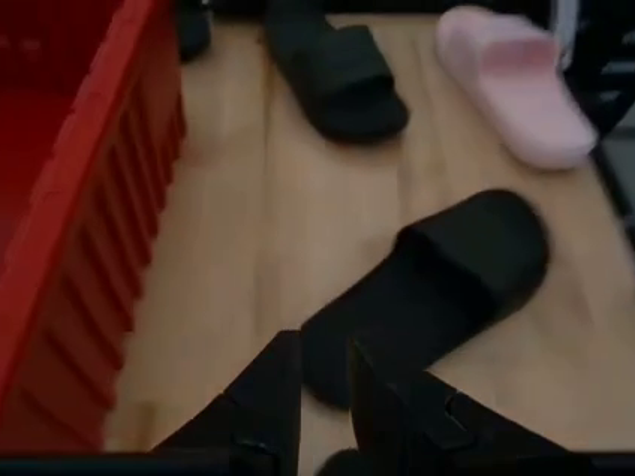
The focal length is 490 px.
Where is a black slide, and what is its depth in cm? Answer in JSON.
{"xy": [462, 271], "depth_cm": 34.8}
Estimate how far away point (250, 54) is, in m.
0.585
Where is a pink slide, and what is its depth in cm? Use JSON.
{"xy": [497, 53], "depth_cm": 51.8}
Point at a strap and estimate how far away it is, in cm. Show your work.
Pixel: (342, 65)
Opposite edges: (299, 70), (381, 55)
Size in the image = sqrt((381 - 299)**2 + (70 - 55)**2) = 83 px
True size ~ 8.8 cm
Distance = focal length * true size / size in the image = 490 * 8.8 / 83 = 52.0 cm
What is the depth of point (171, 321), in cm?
38.8
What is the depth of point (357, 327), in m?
0.365
